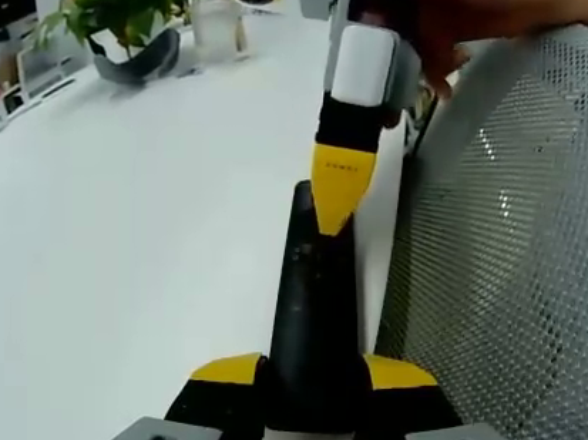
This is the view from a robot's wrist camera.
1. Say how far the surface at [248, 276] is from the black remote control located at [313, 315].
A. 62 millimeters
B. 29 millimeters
A. 62 millimeters
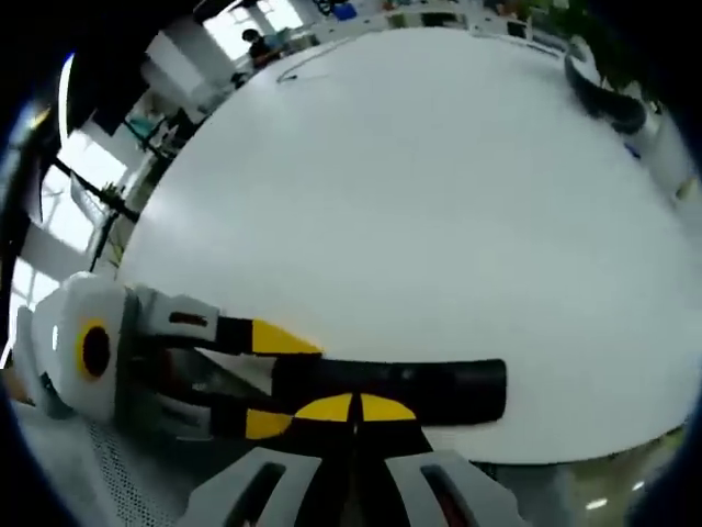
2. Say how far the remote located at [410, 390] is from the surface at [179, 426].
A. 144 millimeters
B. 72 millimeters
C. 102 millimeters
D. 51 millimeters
A. 144 millimeters
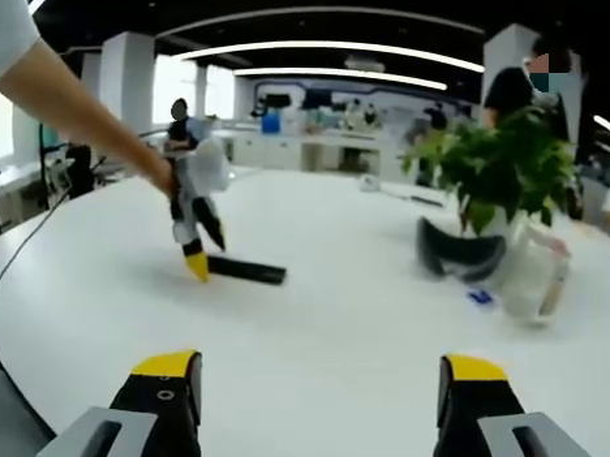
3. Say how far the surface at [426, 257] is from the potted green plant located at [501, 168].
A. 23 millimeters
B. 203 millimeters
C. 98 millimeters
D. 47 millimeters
B. 203 millimeters
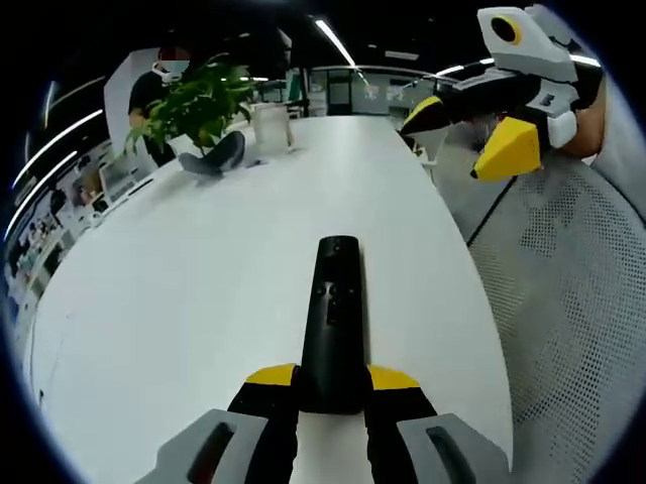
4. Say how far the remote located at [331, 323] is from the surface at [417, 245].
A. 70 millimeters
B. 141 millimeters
B. 141 millimeters
